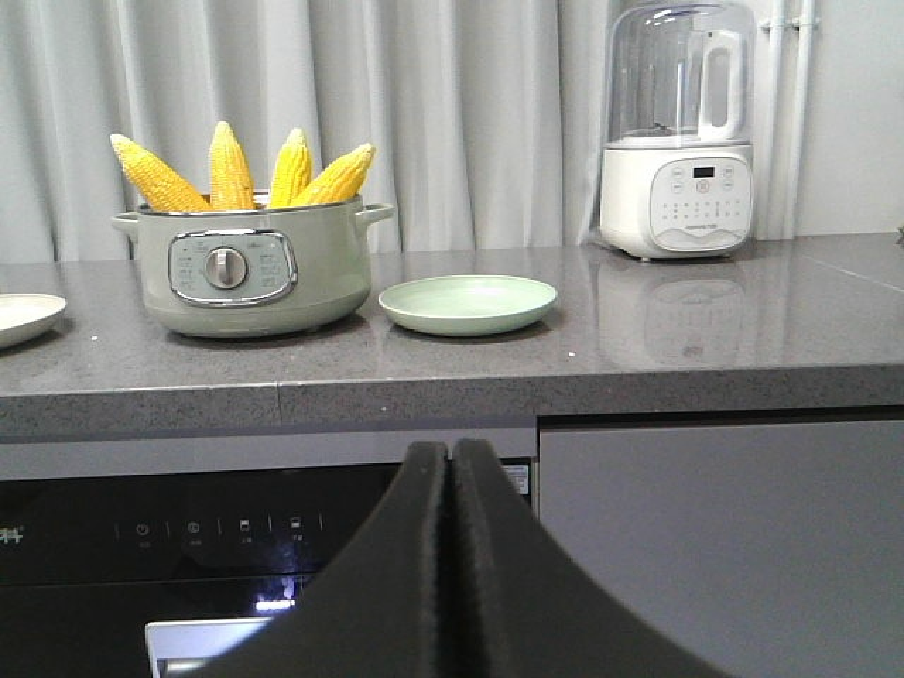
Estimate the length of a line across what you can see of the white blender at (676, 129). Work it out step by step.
Actual size ≈ 21.7 cm
Endpoints: (607, 129), (749, 131)
Apparent size = √((749 − 607)² + (131 − 129)²) = 142 px
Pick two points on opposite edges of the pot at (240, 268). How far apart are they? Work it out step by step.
Actual size ≈ 23.4 cm
Endpoints: (140, 273), (368, 263)
Apparent size = √((368 − 140)² + (273 − 263)²) = 228 px
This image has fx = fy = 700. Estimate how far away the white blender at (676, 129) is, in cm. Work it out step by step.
Depth = focal length × actual size ÷ apparent size = 700 × 21.7 ÷ 142 = 107.0 cm
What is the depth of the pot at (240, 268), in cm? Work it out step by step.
Depth = focal length × actual size ÷ apparent size = 700 × 23.4 ÷ 228 = 71.8 cm
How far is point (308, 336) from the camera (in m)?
0.731
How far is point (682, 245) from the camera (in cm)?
101.7
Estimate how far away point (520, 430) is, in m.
0.635
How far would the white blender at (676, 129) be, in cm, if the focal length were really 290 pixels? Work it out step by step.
Depth = focal length × actual size ÷ apparent size = 290 × 21.7 ÷ 142 = 44.3 cm
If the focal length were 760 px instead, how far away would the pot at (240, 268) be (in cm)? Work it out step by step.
Depth = focal length × actual size ÷ apparent size = 760 × 23.4 ÷ 228 = 78.0 cm
